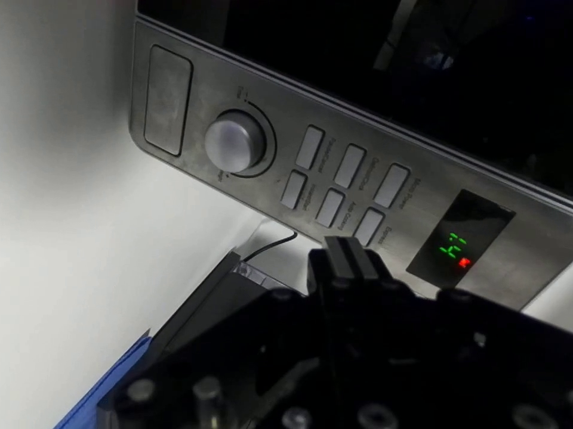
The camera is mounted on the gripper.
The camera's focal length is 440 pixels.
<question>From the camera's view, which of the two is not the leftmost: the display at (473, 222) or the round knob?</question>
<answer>the display</answer>
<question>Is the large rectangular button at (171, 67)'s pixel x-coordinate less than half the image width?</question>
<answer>yes</answer>
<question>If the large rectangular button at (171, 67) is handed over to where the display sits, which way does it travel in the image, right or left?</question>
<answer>right</answer>
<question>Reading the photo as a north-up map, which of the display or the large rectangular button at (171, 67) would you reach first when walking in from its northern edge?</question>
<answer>the large rectangular button</answer>
